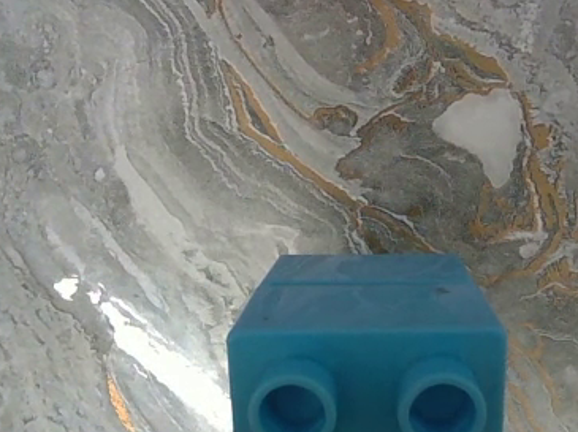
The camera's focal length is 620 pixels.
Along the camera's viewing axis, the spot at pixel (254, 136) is 0.145 m out.
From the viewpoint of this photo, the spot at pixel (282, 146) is 0.144 m away.
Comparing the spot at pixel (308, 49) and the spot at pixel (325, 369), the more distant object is the spot at pixel (308, 49).
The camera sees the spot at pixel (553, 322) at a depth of 0.141 m.
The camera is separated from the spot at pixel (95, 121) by 0.150 m.
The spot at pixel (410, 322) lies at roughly 0.070 m from the camera.
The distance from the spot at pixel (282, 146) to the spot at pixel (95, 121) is 0.043 m.
